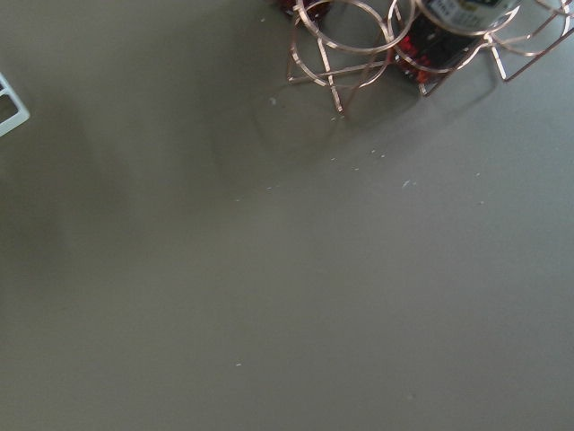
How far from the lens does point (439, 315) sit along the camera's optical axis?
0.382 meters

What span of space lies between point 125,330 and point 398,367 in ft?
0.789

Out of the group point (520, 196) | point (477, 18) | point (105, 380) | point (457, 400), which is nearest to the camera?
point (477, 18)

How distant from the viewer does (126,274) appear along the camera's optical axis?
36.3 centimetres

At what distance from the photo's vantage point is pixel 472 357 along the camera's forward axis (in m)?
0.379

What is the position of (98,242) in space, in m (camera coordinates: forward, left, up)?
(0.365, 0.166, -0.022)

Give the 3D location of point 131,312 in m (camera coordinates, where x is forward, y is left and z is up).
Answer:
(0.358, 0.134, -0.082)

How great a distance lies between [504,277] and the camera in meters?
0.393

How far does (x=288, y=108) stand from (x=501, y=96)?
21.9 cm

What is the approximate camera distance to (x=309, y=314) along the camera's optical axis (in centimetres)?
36.9

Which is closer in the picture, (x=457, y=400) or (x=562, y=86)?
(x=457, y=400)

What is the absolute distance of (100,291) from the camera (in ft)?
1.178

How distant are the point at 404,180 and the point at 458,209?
5.9 cm

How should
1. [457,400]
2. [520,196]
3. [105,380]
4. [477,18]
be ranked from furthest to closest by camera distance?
[520,196] → [457,400] → [105,380] → [477,18]

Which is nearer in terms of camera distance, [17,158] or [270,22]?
[17,158]

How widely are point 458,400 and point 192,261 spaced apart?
10.54 inches

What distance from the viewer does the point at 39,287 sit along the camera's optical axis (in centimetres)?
35.5

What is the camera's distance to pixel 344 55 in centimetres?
41.3

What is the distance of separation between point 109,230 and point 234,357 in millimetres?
156

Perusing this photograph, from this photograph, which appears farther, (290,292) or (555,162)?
(555,162)

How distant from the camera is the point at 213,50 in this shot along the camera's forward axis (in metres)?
0.401

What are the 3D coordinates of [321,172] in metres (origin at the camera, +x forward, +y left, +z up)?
(0.392, -0.032, 0.042)

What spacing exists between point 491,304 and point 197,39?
0.374 m
